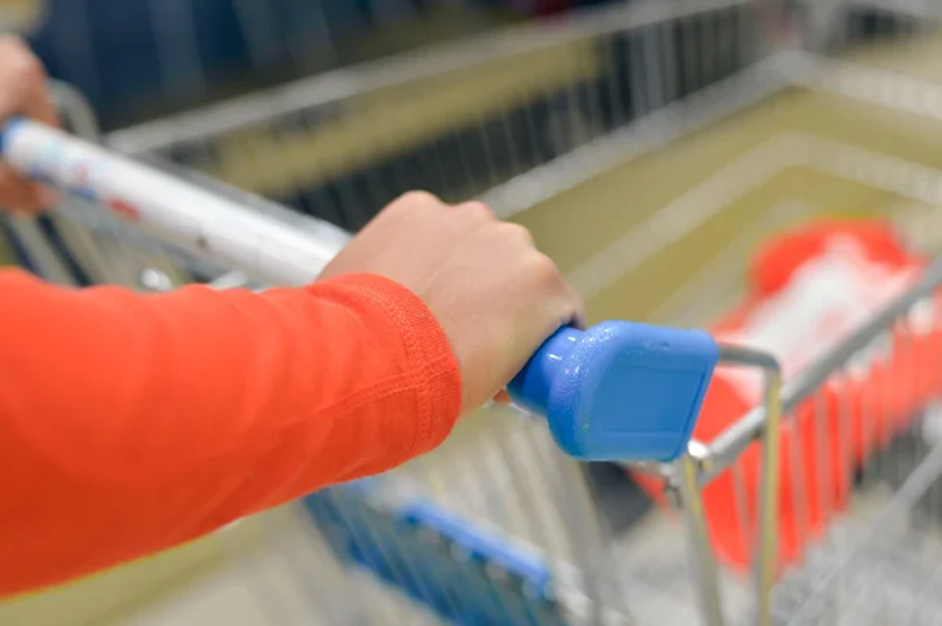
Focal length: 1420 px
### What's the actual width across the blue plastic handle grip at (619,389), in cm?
approximately 5.9 centimetres

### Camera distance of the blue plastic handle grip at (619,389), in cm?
approximately 60.5 centimetres

